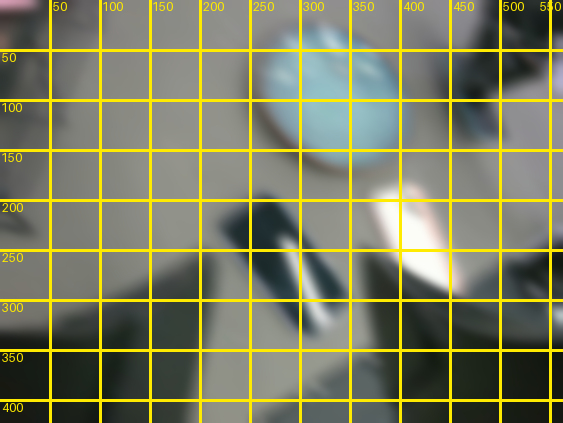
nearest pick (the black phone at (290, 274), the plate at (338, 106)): black phone
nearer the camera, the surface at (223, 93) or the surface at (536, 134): surface at (223, 93)
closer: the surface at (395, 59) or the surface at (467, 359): surface at (467, 359)
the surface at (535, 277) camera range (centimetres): 46.2
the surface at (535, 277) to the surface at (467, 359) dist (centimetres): 50.8
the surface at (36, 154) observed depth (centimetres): 30.5
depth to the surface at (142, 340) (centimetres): 7.7
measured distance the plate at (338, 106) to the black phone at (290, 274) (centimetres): 22.9
